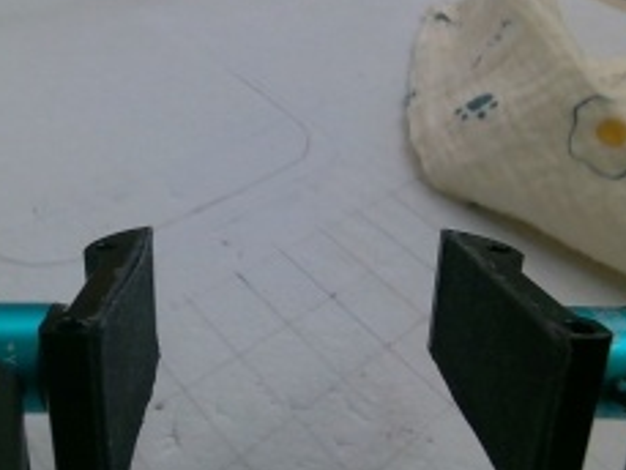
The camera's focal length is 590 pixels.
Prompt: Is it point (496, 209) or point (362, 66) that's closer to the camera?
Response: point (496, 209)

Prompt: Quick one: how much further out is point (211, 400) than point (545, 307)?
Response: about 7.3 cm

Prompt: Could you figure out which of point (564, 288) and point (195, 353) is farther away?
Response: point (564, 288)

Prompt: The cloth @ (616, 176) — depth?
Response: about 20.8 cm

Prompt: i need the depth for point (359, 260)
Response: about 20.5 cm

Prompt: Could you tell me how far apart point (545, 307) and the cloth @ (616, 176) really are?
Response: about 14.7 cm

